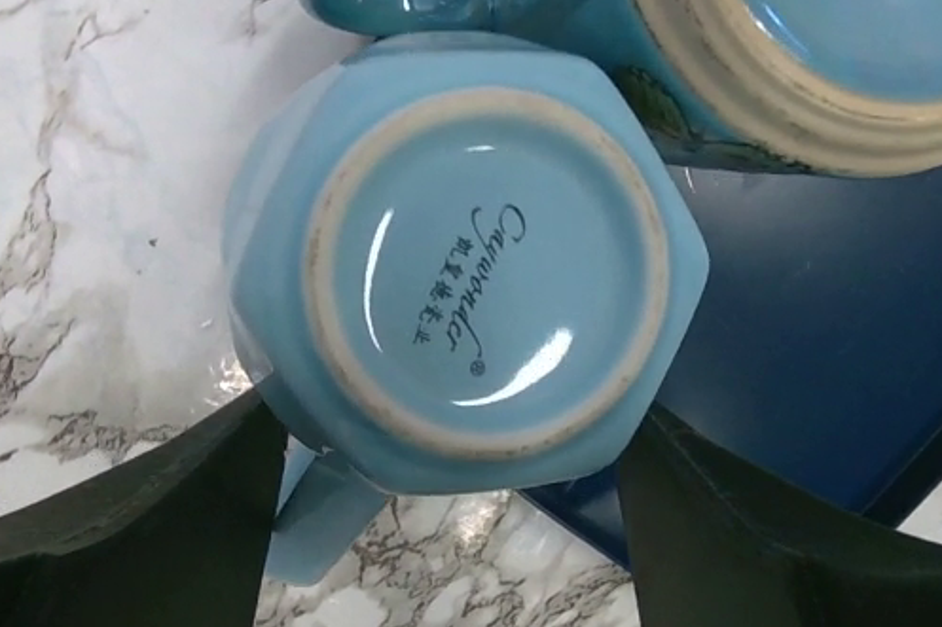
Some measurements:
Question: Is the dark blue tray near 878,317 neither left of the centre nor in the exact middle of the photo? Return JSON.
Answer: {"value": "yes"}

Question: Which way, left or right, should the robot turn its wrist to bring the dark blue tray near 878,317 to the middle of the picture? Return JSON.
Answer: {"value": "right"}

